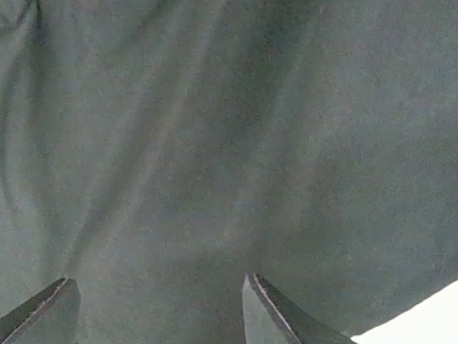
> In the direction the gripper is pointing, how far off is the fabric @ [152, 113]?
8.5 centimeters in the pointing direction.
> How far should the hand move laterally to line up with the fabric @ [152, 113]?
Maybe 0.5 centimeters to the left.
